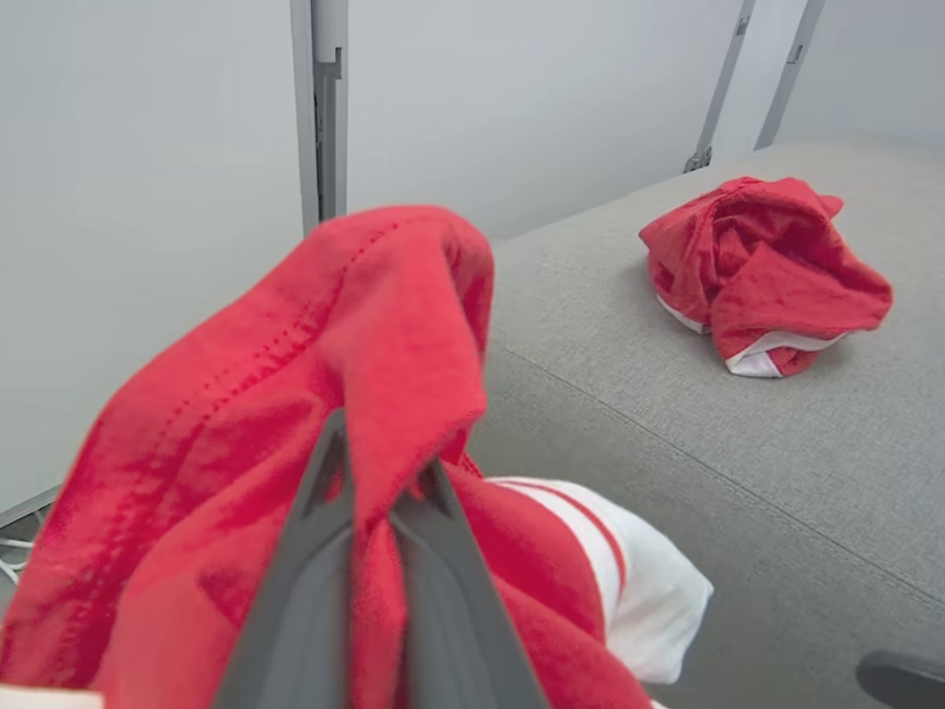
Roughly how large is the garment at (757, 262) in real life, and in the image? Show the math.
Real size ≈ 14.1 cm
Edges: (716, 190), (813, 360)
Size in the image = √((813 − 716)² + (360 − 190)²) = 196 px
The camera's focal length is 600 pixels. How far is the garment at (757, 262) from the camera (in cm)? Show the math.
Distance = focal length × real size / size in the image = 600 × 14.1 / 196 = 43.2 cm
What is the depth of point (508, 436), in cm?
49.5
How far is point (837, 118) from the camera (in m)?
1.17
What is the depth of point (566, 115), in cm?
103.0
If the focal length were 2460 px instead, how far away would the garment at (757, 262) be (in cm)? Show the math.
Distance = focal length × real size / size in the image = 2460 × 14.1 / 196 = 177.0 cm
